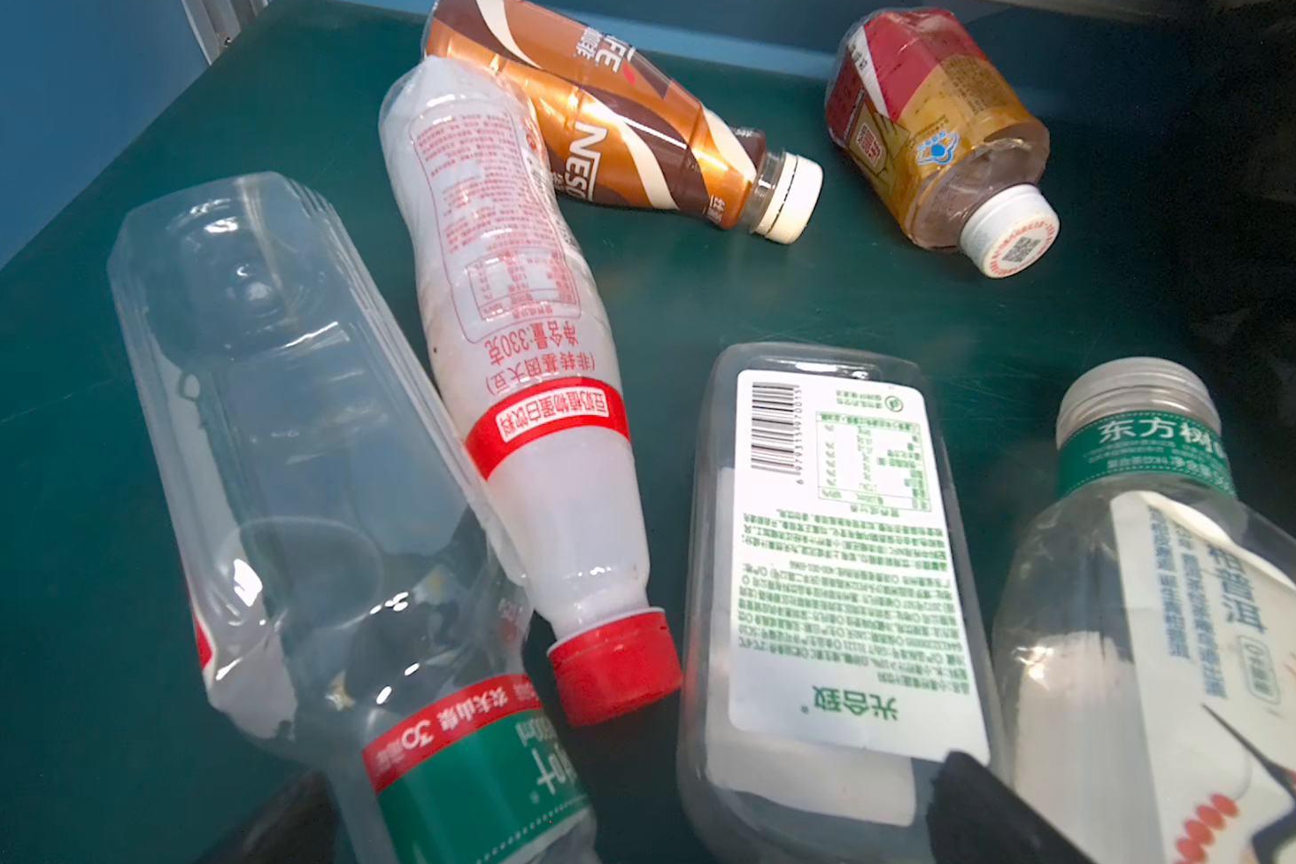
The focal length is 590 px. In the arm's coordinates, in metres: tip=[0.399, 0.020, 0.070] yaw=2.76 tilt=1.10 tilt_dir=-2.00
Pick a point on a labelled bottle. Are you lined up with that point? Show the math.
Labelled bottle: at (635, 143)
Where the gripper would land if lowered straight down: (599, 820)
Gap right in the image ≈ 0.007 m
Gap up in the image ≈ 0.208 m
Image right, in the arm's axes = (cos(yaw), sin(yaw)) = (cos(2.76), sin(2.76)) = (-0.928, 0.372)
Image up, in the arm's axes = (-sin(yaw), cos(yaw)) = (-0.372, -0.928)
Move = gap right × image right + gap up × image up = 0.007 × (-0.928, 0.372) + 0.208 × (-0.372, -0.928) = (-0.084, -0.190) m
Target = tip + move = (0.399, 0.020) + (-0.084, -0.190) = (0.315, -0.170) m
Length of the move = √((-0.084)² + (-0.190)²) = 0.208 m
Lined up (within 0.02 m)? 0.208 ≥ 0.02, so no
